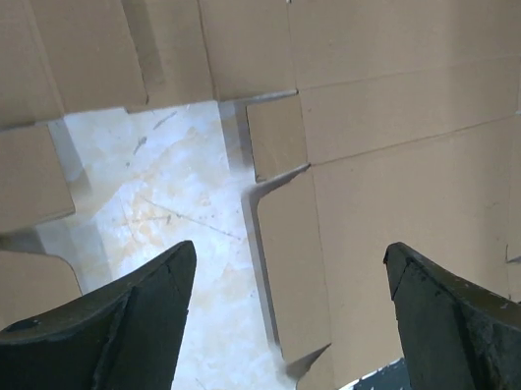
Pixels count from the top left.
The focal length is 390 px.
<question>How much more must the gripper move forward for its fingers to be level with the box at (416, 193)?
A. 16.7 centimetres
B. 2.7 centimetres
C. 4.9 centimetres
D. 9.1 centimetres</question>
<answer>A. 16.7 centimetres</answer>
<question>Is the gripper more to the left than the box at (416, 193) is?
A. No
B. Yes</question>
<answer>B. Yes</answer>
